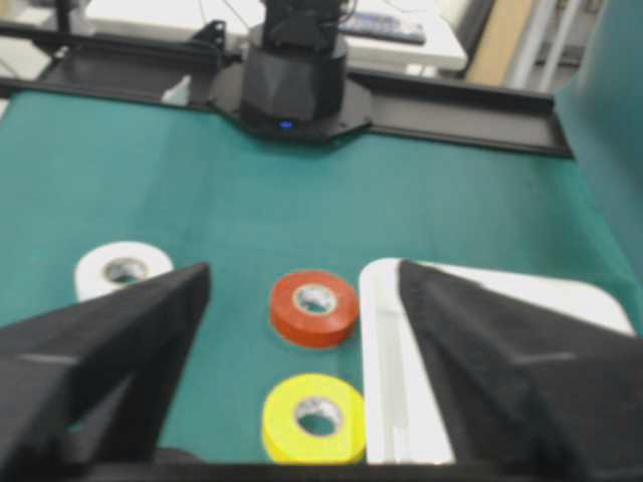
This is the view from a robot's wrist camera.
the point at (x=208, y=430) distance from the black metal rail at (x=462, y=106) (centimeters) = 61.0
nearer to lens (the pale white table at (x=444, y=49) / the black metal rail at (x=462, y=106)) = black metal rail
camera-to-point at (x=208, y=430) distance (centimeters) = 43.4
larger camera distance the point at (x=50, y=103) or the point at (x=254, y=374) = point at (x=50, y=103)
